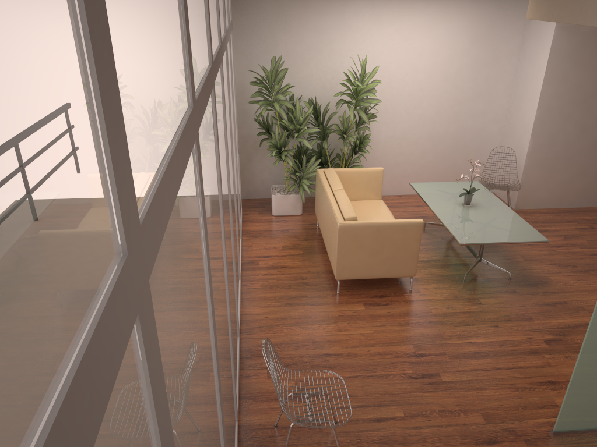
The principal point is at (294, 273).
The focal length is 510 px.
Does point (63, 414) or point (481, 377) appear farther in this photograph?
point (481, 377)

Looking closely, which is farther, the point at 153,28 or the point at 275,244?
the point at 275,244

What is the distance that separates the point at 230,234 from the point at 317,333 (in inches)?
57.4

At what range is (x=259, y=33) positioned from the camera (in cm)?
674

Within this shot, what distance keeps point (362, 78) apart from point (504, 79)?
7.59 feet

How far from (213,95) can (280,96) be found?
396cm

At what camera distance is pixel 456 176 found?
793 centimetres

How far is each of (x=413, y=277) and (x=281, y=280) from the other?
4.81 feet

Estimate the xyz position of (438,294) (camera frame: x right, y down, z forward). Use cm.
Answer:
(151, 22, 541)

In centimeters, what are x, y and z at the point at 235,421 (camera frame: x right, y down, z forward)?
(-41, 102, 355)

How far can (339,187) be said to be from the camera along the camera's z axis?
5.86 metres

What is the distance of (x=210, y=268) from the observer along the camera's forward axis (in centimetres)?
200

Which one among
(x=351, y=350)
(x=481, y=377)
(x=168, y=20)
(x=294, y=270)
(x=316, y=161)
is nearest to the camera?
(x=168, y=20)

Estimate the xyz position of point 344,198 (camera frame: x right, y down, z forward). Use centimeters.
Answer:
(53, -81, 555)

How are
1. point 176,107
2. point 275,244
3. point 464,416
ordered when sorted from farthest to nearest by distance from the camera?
point 275,244, point 464,416, point 176,107

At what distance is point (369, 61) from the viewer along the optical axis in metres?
7.02

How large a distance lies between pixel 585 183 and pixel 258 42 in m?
5.01

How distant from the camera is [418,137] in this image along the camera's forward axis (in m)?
7.59

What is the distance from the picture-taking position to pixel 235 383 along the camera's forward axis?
3.53m

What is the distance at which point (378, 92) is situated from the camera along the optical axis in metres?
7.23

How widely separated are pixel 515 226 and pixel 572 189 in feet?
8.33

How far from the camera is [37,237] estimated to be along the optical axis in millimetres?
440

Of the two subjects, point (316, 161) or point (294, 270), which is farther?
point (316, 161)
